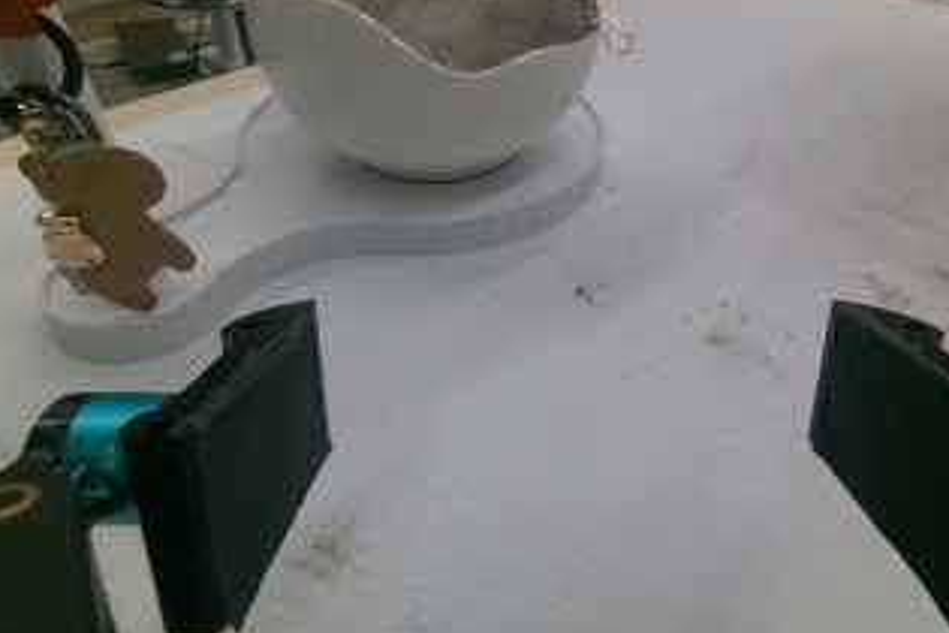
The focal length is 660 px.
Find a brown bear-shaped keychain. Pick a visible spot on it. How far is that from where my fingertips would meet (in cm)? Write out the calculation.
Where the fingertips would meet: at (568, 375), depth ~ 11.4 cm
Brown bear-shaped keychain: at (100, 182), depth ~ 17.8 cm
Ahead = object depth - fingertip depth = 17.8 - 11.4 = 6.4 cm
Right of the fingertips ~ -12.2 cm
Down from the fingertips ~ -4.8 cm
Total distance = sqrt(ahead**2 + right**2 + down**2) = sqrt(6.4**2 + (-12.2)**2 + (-4.8)**2) = 14.6 cm
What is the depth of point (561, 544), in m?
0.169
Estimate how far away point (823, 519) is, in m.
0.177
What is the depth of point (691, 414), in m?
0.204
